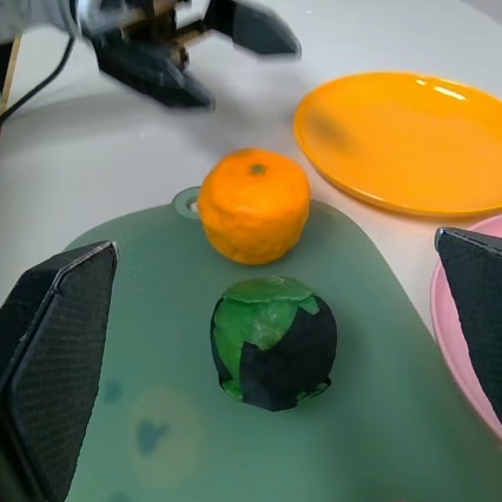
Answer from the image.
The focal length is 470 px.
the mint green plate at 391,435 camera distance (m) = 0.222
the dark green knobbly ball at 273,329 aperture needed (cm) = 5.8
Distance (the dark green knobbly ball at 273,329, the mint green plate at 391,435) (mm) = 84
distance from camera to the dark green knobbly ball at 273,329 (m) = 0.200
